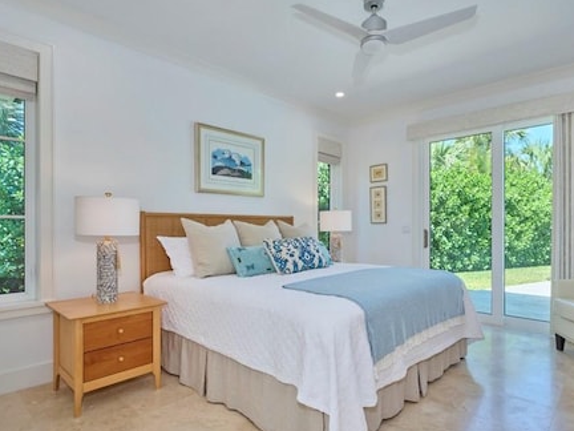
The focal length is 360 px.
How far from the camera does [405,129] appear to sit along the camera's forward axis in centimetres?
478

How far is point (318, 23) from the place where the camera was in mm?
2796

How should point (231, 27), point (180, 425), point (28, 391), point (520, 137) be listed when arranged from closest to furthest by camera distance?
point (180, 425), point (28, 391), point (231, 27), point (520, 137)

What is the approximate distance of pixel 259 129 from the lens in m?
4.18

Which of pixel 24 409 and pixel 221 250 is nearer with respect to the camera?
pixel 24 409

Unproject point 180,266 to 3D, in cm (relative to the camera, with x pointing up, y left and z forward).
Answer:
(-43, 88, 295)

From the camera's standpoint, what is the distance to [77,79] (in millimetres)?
2838

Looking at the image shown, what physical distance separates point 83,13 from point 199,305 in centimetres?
230

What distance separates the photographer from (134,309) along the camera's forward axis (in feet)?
7.78

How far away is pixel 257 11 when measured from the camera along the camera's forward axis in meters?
2.70

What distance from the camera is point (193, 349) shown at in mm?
2530

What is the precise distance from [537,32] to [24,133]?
160 inches

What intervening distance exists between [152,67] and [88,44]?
0.52 meters

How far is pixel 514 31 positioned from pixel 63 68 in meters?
3.53

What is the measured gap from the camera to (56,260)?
2.66 m

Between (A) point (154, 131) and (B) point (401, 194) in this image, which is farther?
(B) point (401, 194)

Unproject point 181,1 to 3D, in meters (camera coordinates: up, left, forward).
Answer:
(1.49, 0.74, 2.60)

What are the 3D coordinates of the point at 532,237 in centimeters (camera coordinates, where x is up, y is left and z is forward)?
(-24, -265, 379)

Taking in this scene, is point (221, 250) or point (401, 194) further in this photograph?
point (401, 194)

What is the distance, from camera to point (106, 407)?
2236 millimetres

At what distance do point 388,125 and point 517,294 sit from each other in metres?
2.65

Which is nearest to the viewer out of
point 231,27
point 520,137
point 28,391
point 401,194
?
point 28,391

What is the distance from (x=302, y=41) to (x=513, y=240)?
10.0 feet
